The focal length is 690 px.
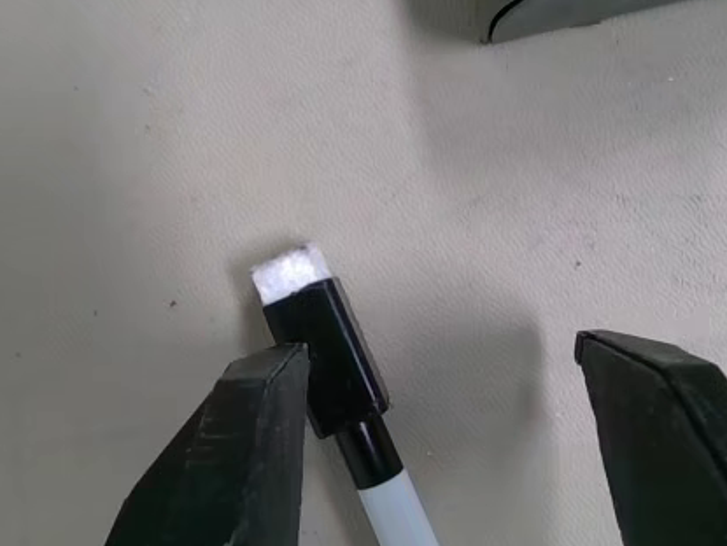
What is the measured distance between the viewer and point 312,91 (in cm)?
12.6

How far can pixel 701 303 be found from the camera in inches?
4.76

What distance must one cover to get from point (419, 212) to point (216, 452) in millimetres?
66

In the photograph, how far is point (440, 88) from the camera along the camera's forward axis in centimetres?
12.3

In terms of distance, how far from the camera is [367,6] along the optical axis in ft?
0.41

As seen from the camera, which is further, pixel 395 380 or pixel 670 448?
pixel 395 380

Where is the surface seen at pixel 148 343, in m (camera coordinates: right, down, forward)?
(-0.040, 0.013, 0.129)

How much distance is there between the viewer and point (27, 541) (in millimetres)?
132

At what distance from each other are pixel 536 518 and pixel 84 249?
0.10 metres

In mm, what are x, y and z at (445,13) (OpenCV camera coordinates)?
(15, -46, 123)

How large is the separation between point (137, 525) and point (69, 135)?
0.287 feet

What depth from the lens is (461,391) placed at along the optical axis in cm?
12.4

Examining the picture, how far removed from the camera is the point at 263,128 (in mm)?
127

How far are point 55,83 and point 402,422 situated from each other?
9.0cm

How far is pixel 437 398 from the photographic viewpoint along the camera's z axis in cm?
12.5

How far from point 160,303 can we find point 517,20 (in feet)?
0.26

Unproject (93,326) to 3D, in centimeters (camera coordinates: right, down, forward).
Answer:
(-5.0, 1.0, 13.0)

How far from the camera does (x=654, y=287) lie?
0.397ft

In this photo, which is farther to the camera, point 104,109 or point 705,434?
point 104,109

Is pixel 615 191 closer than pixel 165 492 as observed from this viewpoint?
No
